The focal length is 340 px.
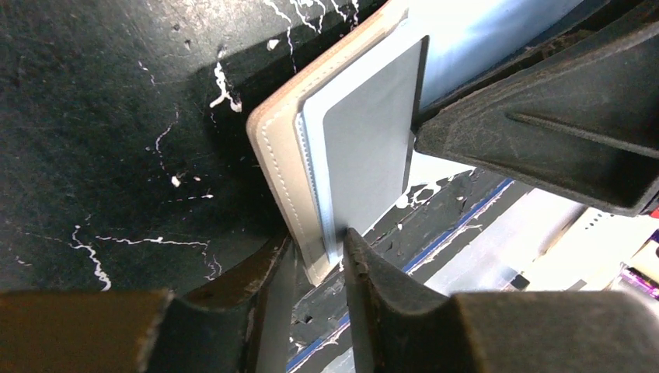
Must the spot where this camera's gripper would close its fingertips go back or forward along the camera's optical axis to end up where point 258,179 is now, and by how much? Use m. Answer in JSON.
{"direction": "back", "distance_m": 0.027}

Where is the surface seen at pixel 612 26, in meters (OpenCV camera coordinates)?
(0.090, -0.051, 0.104)

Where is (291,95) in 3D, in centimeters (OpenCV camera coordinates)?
(-1.0, -2.9, 10.2)

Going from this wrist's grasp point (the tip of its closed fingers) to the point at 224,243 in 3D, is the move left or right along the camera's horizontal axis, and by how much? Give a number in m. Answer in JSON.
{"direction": "left", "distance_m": 0.036}

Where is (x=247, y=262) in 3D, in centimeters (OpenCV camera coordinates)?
(-2.2, 2.1, 9.9)

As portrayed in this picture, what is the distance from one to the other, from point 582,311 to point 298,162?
97 mm

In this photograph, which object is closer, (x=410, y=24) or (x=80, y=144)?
(x=80, y=144)

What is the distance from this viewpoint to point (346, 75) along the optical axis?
11.1 cm

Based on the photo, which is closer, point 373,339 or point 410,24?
point 373,339

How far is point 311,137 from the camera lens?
0.117 meters

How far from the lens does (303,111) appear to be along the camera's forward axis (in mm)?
108

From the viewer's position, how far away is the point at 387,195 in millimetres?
174

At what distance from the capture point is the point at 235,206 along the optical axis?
4.84 inches

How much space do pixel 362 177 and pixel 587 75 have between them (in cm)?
8.7

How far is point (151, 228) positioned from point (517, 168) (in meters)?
0.136

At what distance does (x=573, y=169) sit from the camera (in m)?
0.128

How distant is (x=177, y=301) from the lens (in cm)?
3.8

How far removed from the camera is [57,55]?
0.229 feet

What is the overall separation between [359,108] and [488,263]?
401 mm

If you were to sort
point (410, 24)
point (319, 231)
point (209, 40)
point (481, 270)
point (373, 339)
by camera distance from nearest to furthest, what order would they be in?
point (373, 339)
point (209, 40)
point (410, 24)
point (319, 231)
point (481, 270)

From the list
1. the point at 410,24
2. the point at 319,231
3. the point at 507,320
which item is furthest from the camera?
the point at 319,231

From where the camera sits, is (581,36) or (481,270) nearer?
(581,36)

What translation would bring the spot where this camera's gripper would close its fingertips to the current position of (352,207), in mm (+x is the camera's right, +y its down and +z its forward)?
(16, -10, 8)

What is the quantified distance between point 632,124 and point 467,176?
13.0 cm

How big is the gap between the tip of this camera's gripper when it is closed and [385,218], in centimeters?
6.5

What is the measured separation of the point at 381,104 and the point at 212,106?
64 mm

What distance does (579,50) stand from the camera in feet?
0.351
